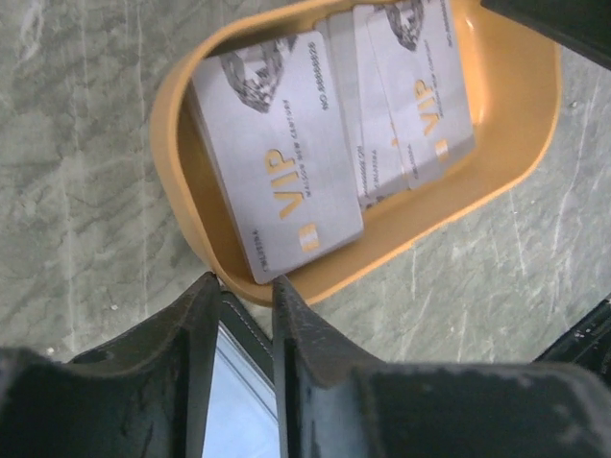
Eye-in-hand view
Between the pale VIP credit card seen at (x=270, y=124) and the orange tray seen at (x=510, y=57), the object deeper in the scene is the orange tray.
Based on the photo, the length of the pale VIP credit card seen at (x=270, y=124) is estimated at 9 centimetres.
